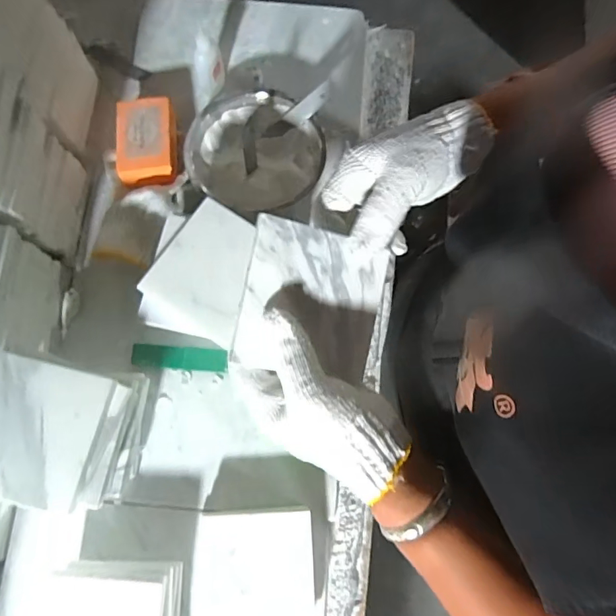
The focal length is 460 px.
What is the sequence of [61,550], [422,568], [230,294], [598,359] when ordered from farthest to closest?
[61,550]
[230,294]
[422,568]
[598,359]

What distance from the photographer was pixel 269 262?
0.303 meters

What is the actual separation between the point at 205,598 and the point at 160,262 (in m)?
0.311

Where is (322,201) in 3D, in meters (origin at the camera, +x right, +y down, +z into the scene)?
(0.011, -0.076, 0.331)

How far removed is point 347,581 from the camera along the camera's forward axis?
44.8cm

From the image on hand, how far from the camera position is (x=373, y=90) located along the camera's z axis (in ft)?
1.873

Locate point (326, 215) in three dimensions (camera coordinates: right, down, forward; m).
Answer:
(0.013, -0.066, 0.328)

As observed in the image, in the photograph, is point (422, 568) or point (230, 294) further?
point (230, 294)

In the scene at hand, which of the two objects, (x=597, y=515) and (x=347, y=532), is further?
(x=347, y=532)

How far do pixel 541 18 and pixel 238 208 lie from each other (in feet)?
5.438

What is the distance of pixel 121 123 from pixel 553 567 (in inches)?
20.90

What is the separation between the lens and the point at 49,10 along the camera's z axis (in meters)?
0.431

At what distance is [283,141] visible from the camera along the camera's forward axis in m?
0.514

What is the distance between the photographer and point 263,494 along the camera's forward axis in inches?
17.87

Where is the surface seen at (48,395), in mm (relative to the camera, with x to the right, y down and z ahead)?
(-195, 66, 347)

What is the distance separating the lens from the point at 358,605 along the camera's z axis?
1.470 ft

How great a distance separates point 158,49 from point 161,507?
1.710 feet

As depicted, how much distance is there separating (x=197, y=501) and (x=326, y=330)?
0.245m

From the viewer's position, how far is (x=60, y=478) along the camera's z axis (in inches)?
13.02

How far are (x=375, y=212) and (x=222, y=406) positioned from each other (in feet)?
0.870

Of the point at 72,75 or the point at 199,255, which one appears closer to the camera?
the point at 199,255

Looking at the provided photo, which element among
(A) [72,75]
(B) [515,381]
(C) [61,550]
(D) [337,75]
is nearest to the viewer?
(B) [515,381]

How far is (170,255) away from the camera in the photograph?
0.395 metres
